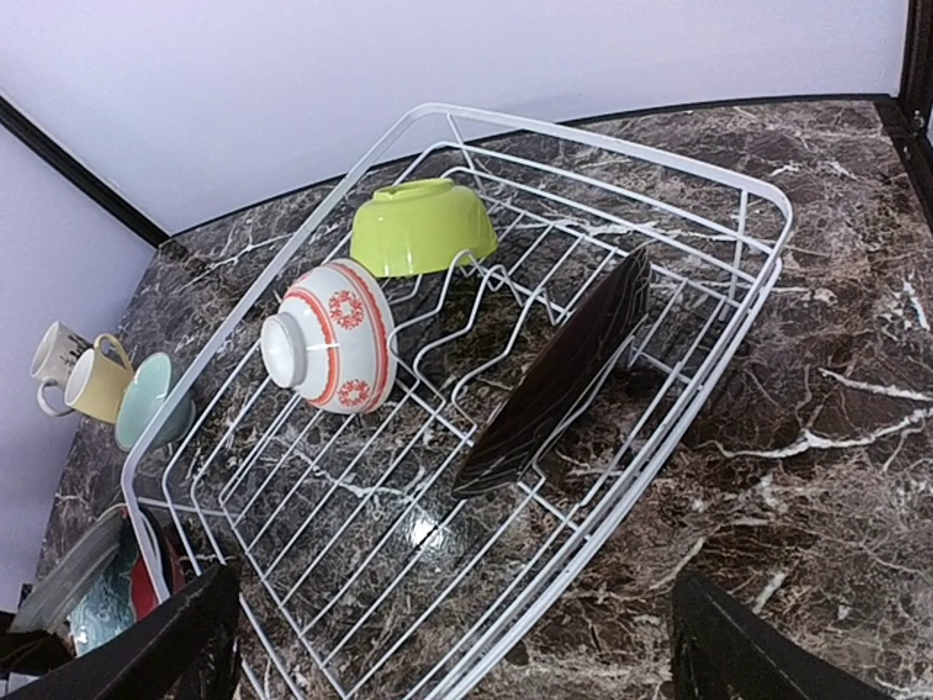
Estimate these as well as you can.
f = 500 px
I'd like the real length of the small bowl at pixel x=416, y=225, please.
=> That's around 9.5 centimetres.
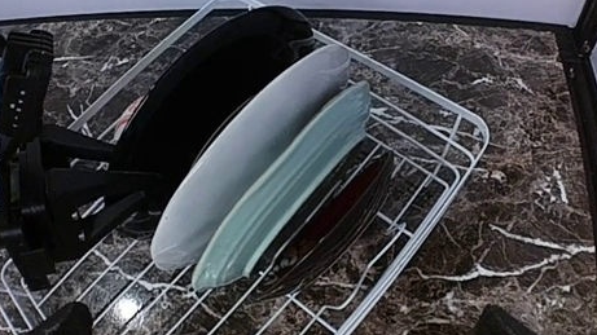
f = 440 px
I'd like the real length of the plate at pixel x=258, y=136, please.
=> That's around 17.9 centimetres.
